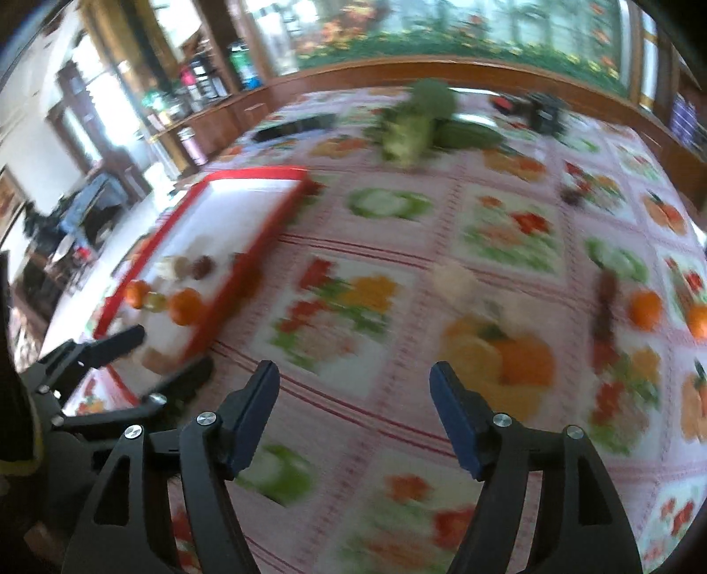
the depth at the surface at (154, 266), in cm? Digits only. 29.9
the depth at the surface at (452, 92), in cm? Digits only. 28.9
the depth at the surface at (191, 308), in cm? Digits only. 20.9
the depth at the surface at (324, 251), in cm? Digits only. 23.5
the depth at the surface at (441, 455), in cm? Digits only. 13.2
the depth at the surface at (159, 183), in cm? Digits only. 267.1
